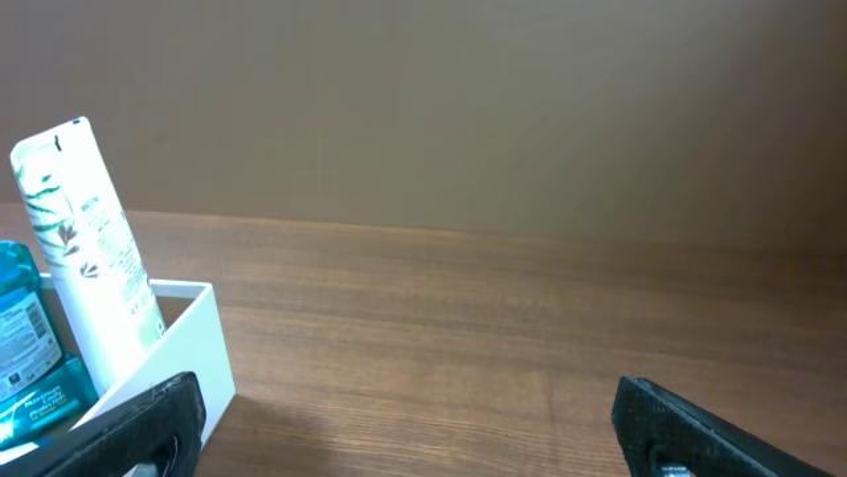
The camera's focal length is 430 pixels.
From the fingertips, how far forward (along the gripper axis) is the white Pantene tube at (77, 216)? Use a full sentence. To be level with the white Pantene tube, the gripper must still advance 13.2 centimeters.
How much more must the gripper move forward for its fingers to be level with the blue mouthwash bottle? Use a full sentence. The gripper's remaining advance to be level with the blue mouthwash bottle is 14.2 centimeters.
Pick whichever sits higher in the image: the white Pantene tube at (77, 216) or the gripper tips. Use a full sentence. The white Pantene tube at (77, 216) is higher in the image.
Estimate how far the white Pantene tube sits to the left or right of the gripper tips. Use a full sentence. To be in line with the white Pantene tube, the fingertips should slide 17.8 centimeters to the left.
